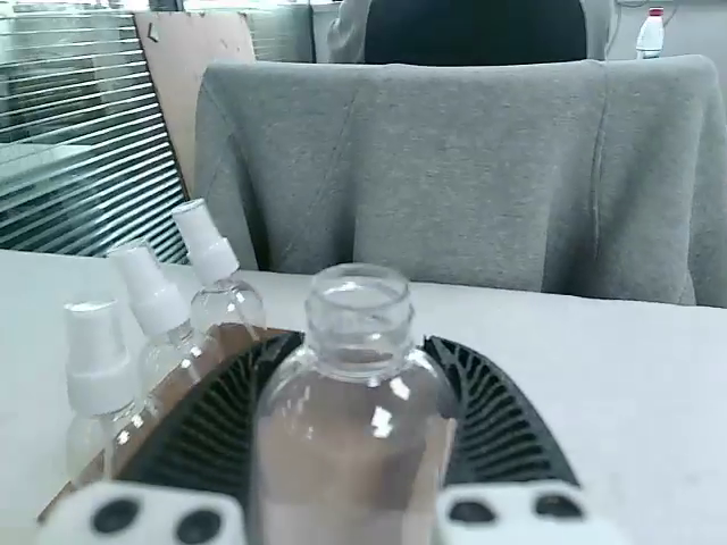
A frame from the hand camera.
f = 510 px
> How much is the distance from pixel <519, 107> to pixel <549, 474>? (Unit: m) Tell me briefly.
About 0.393 metres, straight-line.
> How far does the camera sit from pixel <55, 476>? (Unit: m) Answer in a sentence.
I'd say 0.301 metres.
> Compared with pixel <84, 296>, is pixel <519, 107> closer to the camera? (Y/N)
Y.
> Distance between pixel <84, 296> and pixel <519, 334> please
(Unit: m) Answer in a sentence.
It comes to 0.409 metres.
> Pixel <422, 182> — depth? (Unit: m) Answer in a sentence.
That's 0.460 metres.
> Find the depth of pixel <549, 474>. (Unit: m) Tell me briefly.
0.083 metres.
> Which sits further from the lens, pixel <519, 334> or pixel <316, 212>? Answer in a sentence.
Pixel <316, 212> is farther.
